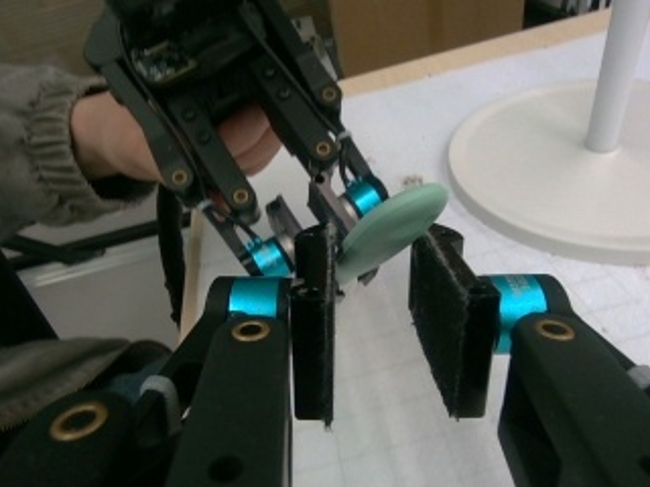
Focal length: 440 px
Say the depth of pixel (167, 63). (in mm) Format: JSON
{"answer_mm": 168}
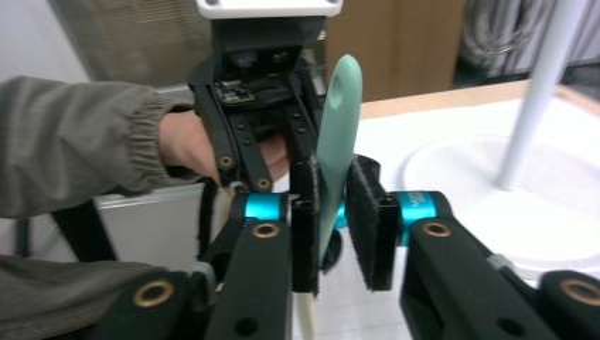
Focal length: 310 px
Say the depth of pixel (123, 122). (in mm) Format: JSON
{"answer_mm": 283}
